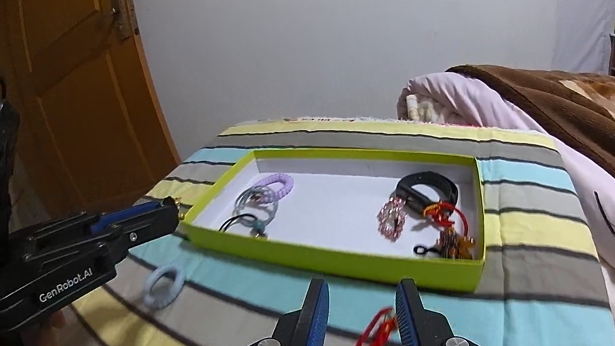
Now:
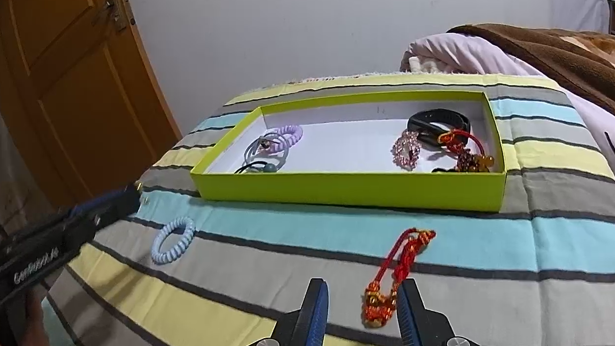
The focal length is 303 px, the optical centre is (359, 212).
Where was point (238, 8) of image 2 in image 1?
[243, 26]
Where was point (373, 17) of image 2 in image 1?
[375, 45]
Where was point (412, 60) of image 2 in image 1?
[410, 98]
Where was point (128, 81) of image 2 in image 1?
[128, 91]
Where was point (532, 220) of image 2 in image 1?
[505, 302]
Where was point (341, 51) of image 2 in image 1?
[341, 77]
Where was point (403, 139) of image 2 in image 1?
[390, 205]
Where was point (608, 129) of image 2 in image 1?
[599, 188]
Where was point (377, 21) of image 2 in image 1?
[379, 50]
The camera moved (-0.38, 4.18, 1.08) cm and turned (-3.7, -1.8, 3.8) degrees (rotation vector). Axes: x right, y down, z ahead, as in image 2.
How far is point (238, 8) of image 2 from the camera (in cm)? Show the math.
In image 1: (243, 26)
Lens distortion: too large to triangulate
Depth by eye ≈ 99.7 cm
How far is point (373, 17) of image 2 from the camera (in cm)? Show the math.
In image 1: (375, 45)
Lens distortion: too large to triangulate
Depth by eye ≈ 115.6 cm
